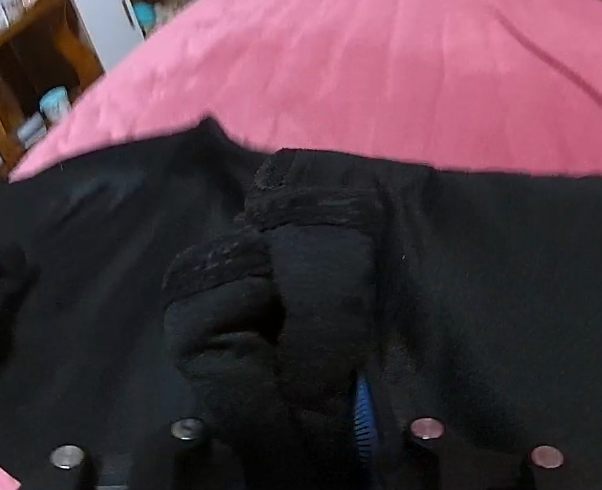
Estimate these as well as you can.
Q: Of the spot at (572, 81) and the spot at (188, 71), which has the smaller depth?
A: spot at (572, 81)
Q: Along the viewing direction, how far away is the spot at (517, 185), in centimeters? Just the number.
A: 18.4
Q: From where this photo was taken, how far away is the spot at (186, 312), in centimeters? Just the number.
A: 12.2
